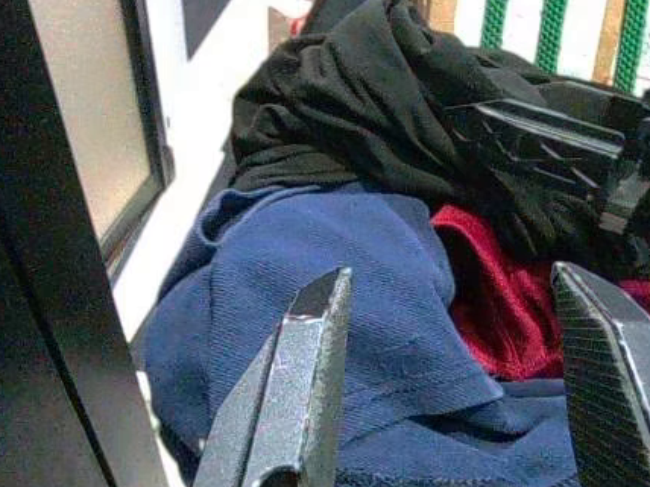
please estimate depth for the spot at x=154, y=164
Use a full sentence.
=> From the viewpoint of this photo, the spot at x=154, y=164 is 113.0 centimetres away.
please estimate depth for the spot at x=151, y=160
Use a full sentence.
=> From the viewpoint of this photo, the spot at x=151, y=160 is 112.9 centimetres away.
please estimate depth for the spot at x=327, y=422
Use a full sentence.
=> From the viewpoint of this photo, the spot at x=327, y=422 is 8.3 centimetres away.
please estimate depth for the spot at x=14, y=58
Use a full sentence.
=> From the viewpoint of this photo, the spot at x=14, y=58 is 38.0 centimetres away.
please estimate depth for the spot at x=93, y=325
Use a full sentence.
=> From the viewpoint of this photo, the spot at x=93, y=325 is 54.8 centimetres away.
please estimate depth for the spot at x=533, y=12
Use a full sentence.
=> From the viewpoint of this photo, the spot at x=533, y=12 is 38.2 centimetres away.
